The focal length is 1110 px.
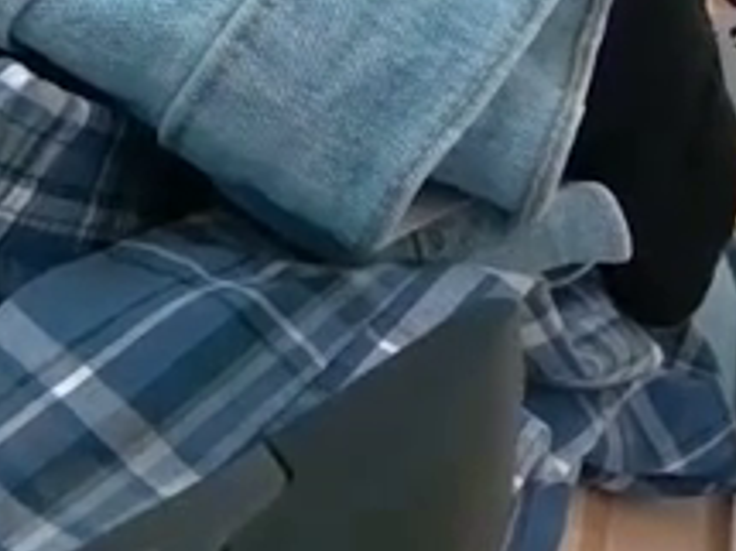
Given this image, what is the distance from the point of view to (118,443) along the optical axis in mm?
164

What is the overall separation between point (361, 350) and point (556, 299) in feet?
0.20

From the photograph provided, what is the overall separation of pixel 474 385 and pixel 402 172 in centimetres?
8.2

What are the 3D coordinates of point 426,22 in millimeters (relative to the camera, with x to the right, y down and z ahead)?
(9, -39, 169)

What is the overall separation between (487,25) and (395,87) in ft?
0.06

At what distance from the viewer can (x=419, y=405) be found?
0.09 metres

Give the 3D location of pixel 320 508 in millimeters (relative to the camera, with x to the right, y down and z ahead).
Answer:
(-2, 14, 71)

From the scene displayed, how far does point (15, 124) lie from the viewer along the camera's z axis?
0.18m

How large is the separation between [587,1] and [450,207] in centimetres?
4.2

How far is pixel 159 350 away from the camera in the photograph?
0.17 meters

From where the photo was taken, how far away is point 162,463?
16.5 cm

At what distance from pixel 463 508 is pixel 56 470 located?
8.6 centimetres

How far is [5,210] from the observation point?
18.5 cm

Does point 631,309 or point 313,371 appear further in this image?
point 631,309

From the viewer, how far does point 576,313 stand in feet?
0.77

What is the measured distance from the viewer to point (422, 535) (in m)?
0.08

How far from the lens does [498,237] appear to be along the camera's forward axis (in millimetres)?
198

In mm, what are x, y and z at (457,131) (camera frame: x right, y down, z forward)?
(14, -22, 169)
